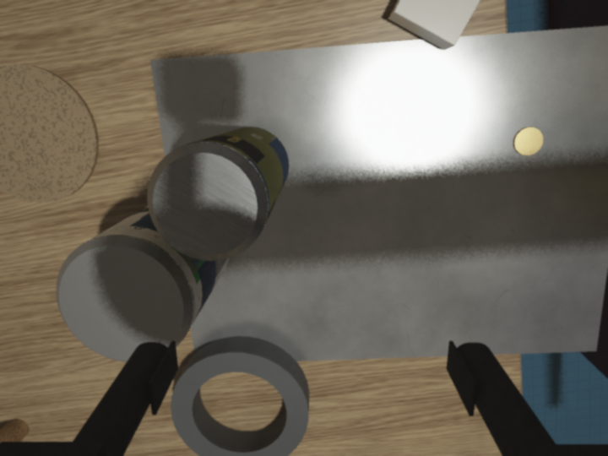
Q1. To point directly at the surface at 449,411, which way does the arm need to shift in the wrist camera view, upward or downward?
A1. Down.

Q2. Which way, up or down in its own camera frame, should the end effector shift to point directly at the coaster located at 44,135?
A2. Up, in its own frame.

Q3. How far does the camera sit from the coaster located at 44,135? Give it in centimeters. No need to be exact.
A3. It's roughly 31 centimeters from the lens.

